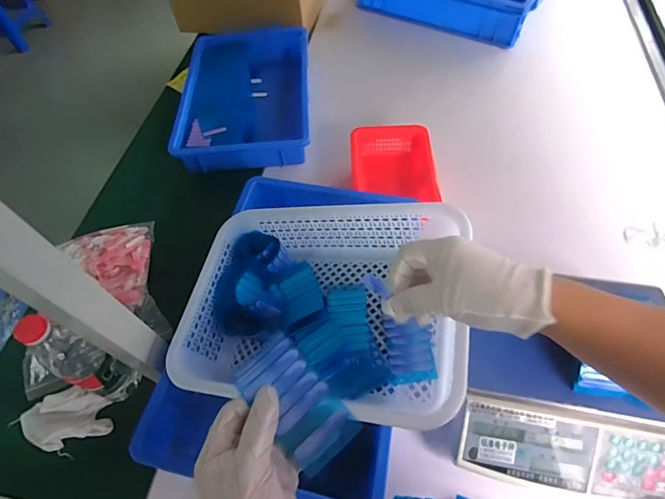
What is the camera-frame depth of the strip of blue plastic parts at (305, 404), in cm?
31.5
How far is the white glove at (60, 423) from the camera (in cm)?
60.0
